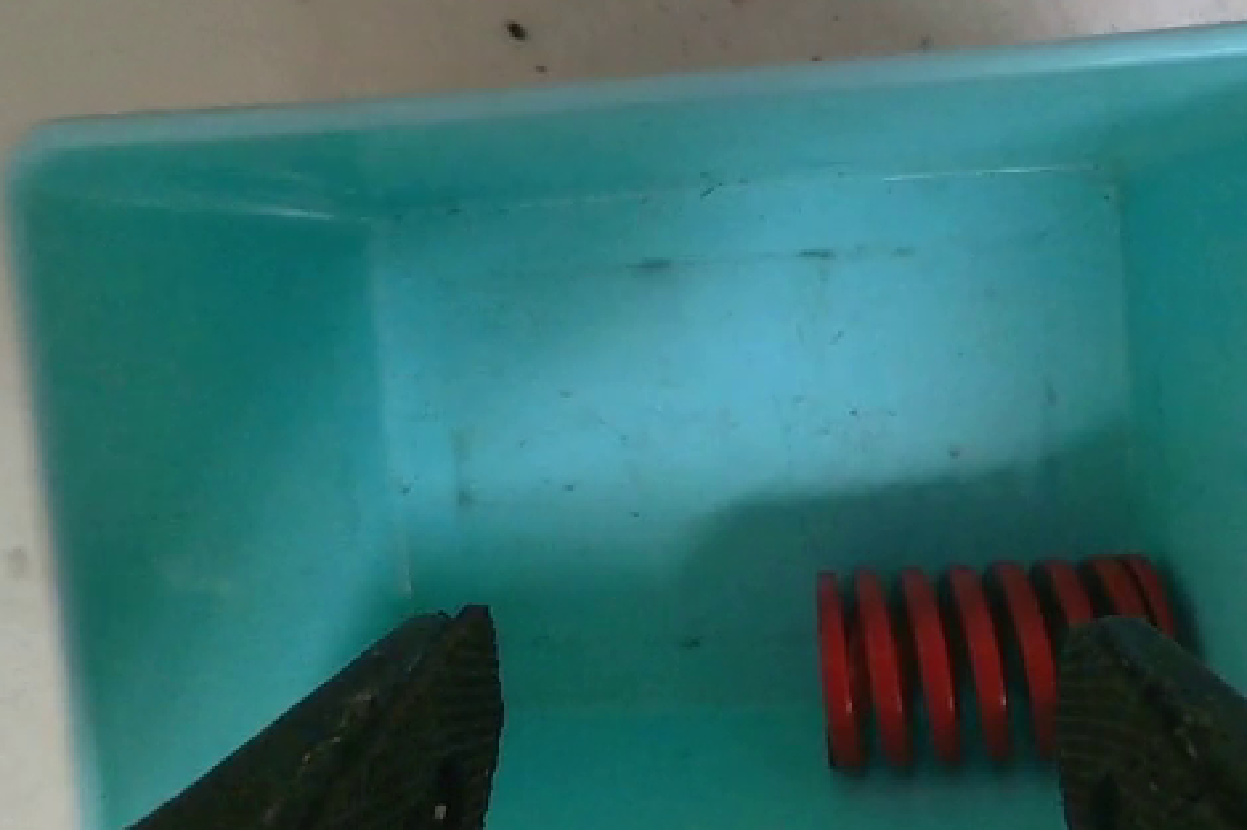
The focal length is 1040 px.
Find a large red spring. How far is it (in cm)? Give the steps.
Location: (919, 656)
Edge pixels: (992, 565), (1004, 759)
Size in the image = √((1004 − 992)² + (759 − 565)²) = 194 px
True size ≈ 2.8 cm
Depth = focal length × true size ÷ size in the image = 1040 × 2.8 ÷ 194 = 15.0 cm
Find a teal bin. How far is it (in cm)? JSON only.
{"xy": [600, 364], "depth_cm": 17.6}
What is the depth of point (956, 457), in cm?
17.3
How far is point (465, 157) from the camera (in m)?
0.13
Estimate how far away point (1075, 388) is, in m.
0.17
